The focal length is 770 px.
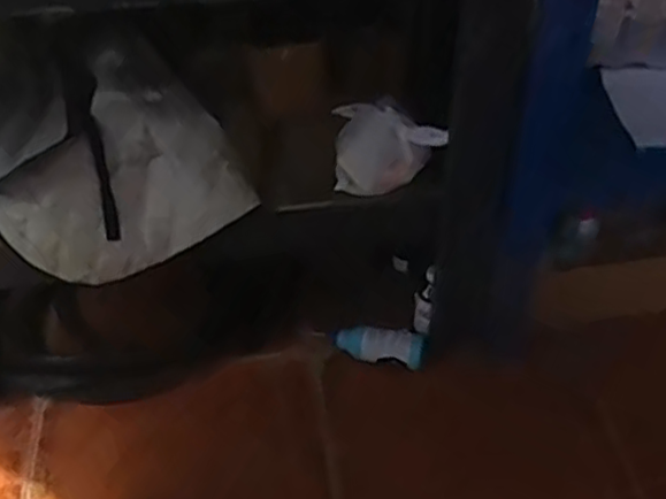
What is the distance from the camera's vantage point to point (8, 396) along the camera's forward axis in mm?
1355

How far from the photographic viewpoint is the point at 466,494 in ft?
4.199

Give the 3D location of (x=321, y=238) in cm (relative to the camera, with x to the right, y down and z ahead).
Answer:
(-2.1, -2.0, 142.3)

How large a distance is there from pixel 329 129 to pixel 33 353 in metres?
0.680

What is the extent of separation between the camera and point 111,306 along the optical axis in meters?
1.499

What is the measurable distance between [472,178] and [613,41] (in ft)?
1.011

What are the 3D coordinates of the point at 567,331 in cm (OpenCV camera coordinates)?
(44.8, 15.7, 144.7)

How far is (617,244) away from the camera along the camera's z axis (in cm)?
149.0

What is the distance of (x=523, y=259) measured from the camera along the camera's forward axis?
4.491 ft

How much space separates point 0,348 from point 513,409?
0.909m

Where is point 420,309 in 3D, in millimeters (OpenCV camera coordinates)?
(161, 111, 1405)

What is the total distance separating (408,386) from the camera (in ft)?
4.422

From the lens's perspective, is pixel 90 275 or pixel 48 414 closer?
pixel 90 275

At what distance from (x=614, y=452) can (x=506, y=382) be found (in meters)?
0.212

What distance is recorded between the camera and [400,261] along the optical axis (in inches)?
57.26

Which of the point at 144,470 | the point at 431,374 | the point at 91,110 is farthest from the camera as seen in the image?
the point at 431,374

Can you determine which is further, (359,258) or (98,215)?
(359,258)

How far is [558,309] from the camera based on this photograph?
4.603ft

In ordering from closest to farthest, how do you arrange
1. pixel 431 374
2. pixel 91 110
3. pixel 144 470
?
pixel 91 110
pixel 144 470
pixel 431 374

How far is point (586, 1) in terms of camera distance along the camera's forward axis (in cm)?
100.3

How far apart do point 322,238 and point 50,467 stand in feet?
1.944

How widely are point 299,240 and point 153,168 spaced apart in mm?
388

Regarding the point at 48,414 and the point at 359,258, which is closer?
the point at 48,414
